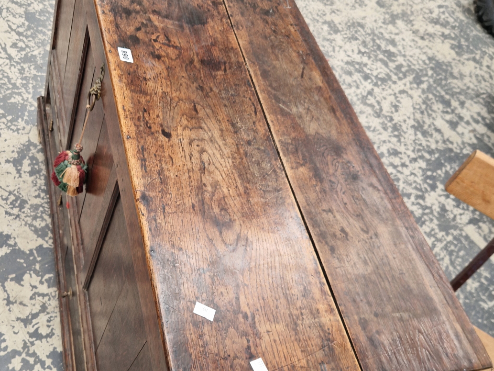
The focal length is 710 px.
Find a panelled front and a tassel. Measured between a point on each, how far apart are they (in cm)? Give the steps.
Panelled front: at (96, 236), depth: about 143.6 cm
Tassel: at (70, 172), depth: about 138.7 cm
Difference in the image plane: about 13.3 cm
Depth difference = 143.6 - 138.7 = 4.9 cm
Straight-line distance = sqrt(difference in the image plane^2 + depth difference^2) = sqrt(13.3^2 + 4.9^2) = 14.2 cm
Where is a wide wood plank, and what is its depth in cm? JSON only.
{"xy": [207, 170], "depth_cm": 117.2}
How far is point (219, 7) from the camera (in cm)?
145.1
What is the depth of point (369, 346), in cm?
107.8
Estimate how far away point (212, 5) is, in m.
1.44
